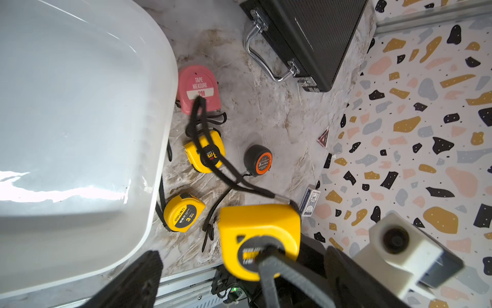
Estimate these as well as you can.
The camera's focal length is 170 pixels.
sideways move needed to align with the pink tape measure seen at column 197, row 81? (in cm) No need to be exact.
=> left by 6cm
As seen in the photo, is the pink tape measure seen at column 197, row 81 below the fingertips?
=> no
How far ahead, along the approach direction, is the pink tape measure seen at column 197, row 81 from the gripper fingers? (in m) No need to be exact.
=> 0.19m
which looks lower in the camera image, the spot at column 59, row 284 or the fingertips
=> the spot at column 59, row 284
